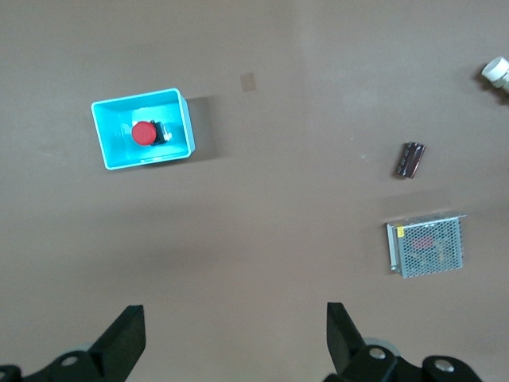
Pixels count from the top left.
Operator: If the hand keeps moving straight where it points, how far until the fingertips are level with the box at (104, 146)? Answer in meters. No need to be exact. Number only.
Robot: 0.35
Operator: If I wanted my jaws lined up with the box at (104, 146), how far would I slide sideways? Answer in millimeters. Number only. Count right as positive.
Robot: -240
